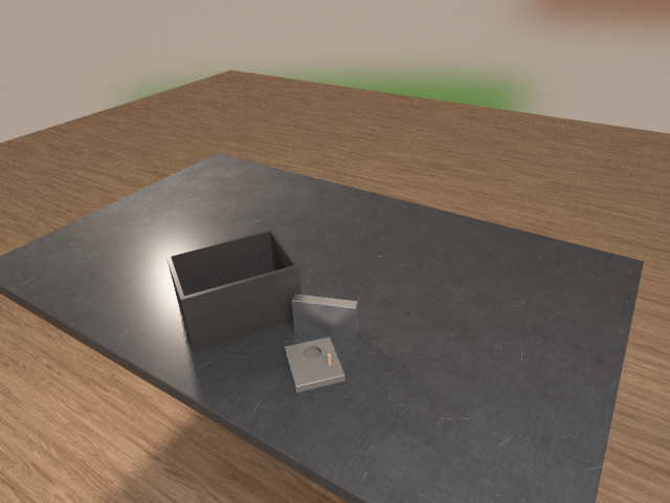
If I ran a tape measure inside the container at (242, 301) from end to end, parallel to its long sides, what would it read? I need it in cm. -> 19.5
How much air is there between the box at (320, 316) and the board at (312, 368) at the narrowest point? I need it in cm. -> 1.6
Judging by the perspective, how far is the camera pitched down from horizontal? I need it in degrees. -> 33
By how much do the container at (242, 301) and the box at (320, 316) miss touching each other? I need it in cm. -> 1.1
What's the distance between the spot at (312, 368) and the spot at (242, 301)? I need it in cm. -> 17.1
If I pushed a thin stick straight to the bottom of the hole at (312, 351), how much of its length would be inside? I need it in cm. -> 1.0
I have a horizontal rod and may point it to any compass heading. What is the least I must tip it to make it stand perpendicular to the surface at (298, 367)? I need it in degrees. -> 90
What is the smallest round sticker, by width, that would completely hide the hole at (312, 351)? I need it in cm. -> 3.2
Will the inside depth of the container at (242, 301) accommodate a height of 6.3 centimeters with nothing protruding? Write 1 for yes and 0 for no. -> 1
